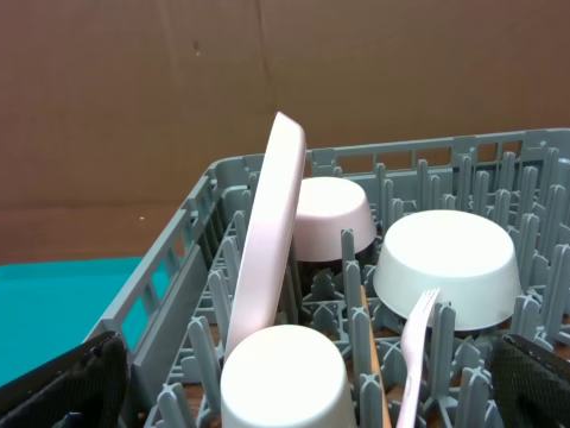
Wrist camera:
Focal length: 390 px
- What is the lateral distance, with direction, from the gripper tips to the wooden stick near x=375, y=362? A rough figure will do.
- right 46 mm
- Could you tell me how far to the left or right the cup near x=283, y=373 is from the fingers? A rough figure will do.
- left 11 mm
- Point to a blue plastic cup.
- no blue plastic cup in this image
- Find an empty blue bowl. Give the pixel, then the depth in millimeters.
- no empty blue bowl in this image
